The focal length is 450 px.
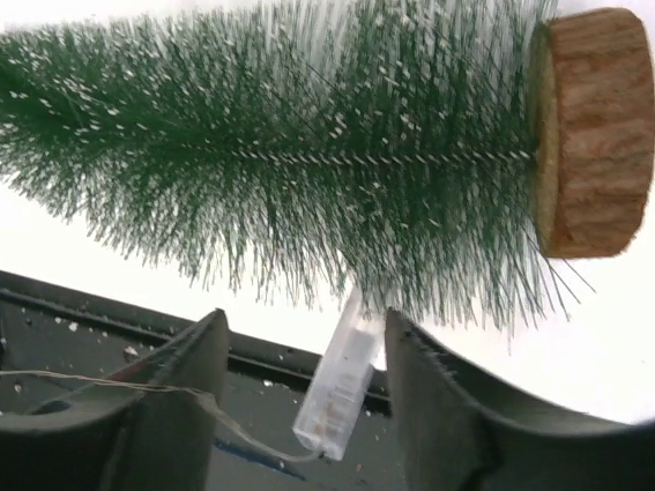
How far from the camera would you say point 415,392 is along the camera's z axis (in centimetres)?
10.4

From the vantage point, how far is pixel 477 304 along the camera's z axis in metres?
0.234

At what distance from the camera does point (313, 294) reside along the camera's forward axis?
270 mm

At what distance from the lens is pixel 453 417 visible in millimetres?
77

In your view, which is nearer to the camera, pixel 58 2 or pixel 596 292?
pixel 596 292

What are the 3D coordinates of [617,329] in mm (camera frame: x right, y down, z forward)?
(135, 39, 210)

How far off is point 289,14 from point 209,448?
8.61 inches

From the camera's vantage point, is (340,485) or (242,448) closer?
(340,485)

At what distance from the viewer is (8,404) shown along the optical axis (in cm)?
41.3

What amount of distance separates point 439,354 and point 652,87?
10.1cm

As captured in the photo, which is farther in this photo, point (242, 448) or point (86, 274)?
point (86, 274)

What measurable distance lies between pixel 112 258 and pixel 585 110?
0.313m

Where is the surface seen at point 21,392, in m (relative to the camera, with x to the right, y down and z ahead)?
(-0.282, 0.135, 0.402)

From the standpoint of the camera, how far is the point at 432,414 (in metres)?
0.090

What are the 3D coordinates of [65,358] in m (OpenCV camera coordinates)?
(-0.222, 0.096, 0.372)

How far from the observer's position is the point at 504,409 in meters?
0.072

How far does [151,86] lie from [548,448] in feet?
0.783

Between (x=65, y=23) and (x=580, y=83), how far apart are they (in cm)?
32.4

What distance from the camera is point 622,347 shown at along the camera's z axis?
8.30 inches

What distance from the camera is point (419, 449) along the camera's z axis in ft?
0.326

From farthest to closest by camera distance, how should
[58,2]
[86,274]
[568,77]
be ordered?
[86,274] → [58,2] → [568,77]

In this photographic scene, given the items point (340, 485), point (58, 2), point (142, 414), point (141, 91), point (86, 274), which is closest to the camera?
point (142, 414)

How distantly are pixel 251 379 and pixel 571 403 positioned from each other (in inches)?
7.41
